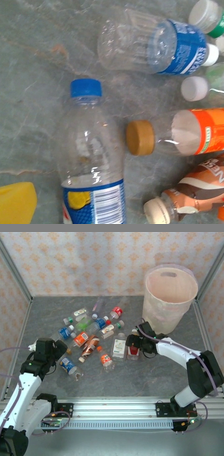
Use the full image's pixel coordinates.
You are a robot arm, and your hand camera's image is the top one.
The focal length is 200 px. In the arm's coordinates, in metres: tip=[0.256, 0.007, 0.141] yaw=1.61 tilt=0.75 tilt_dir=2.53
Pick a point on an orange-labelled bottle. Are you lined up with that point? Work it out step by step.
Orange-labelled bottle: pixel (206, 131)
Spot straight below the gripper: (87, 172)
Offset right in the picture ≈ 0.136 m
Offset up in the picture ≈ 0.036 m
Picture right, in the arm's axes = (cos(yaw), sin(yaw)) = (cos(1.61), sin(1.61)) = (-0.039, 0.999)
Picture up, in the arm's axes = (-sin(yaw), cos(yaw)) = (-0.999, -0.039)
Move = offset right * picture right + offset up * picture up = 0.136 * (-0.039, 0.999) + 0.036 * (-0.999, -0.039) = (-0.041, 0.134) m
Goal = tip + move = (0.256, 0.007) + (-0.041, 0.134) = (0.215, 0.141) m
Distance to move = sqrt((-0.041)^2 + 0.134^2) = 0.140 m
Lined up (within 0.02 m)? 0.140 >= 0.02, so no
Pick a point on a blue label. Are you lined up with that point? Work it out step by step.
Blue label: pixel (85, 212)
Spot straight below the gripper: (87, 172)
Offset right in the picture ≈ -0.001 m
Offset up in the picture ≈ -0.031 m
Picture right, in the arm's axes = (cos(yaw), sin(yaw)) = (cos(1.61), sin(1.61)) = (-0.039, 0.999)
Picture up, in the arm's axes = (-sin(yaw), cos(yaw)) = (-0.999, -0.039)
Move = offset right * picture right + offset up * picture up = -0.001 * (-0.039, 0.999) + (-0.031) * (-0.999, -0.039) = (0.031, 0.000) m
Goal = tip + move = (0.256, 0.007) + (0.031, 0.000) = (0.287, 0.007) m
Distance to move = sqrt(0.031^2 + 0.000^2) = 0.031 m
Lined up (within 0.02 m)? 0.031 >= 0.02, so no
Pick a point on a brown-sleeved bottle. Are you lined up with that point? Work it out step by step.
Brown-sleeved bottle: pixel (206, 191)
Spot straight below the gripper: (87, 172)
Offset right in the picture ≈ 0.144 m
Offset up in the picture ≈ -0.034 m
Picture right, in the arm's axes = (cos(yaw), sin(yaw)) = (cos(1.61), sin(1.61)) = (-0.039, 0.999)
Picture up, in the arm's axes = (-sin(yaw), cos(yaw)) = (-0.999, -0.039)
Move = offset right * picture right + offset up * picture up = 0.144 * (-0.039, 0.999) + (-0.034) * (-0.999, -0.039) = (0.028, 0.145) m
Goal = tip + move = (0.256, 0.007) + (0.028, 0.145) = (0.284, 0.152) m
Distance to move = sqrt(0.028^2 + 0.145^2) = 0.148 m
Lined up (within 0.02 m)? 0.148 >= 0.02, so no
